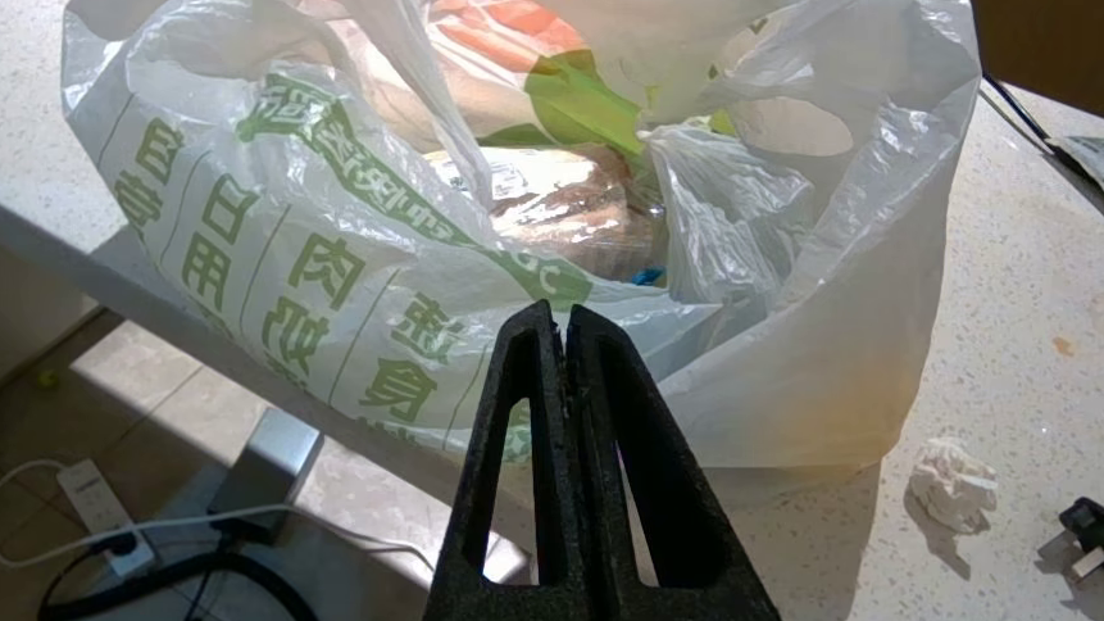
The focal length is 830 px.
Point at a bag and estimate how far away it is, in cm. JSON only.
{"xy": [319, 35], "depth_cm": 41.2}
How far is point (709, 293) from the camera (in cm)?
35.2
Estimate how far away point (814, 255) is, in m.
0.328
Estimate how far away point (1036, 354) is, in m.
0.495
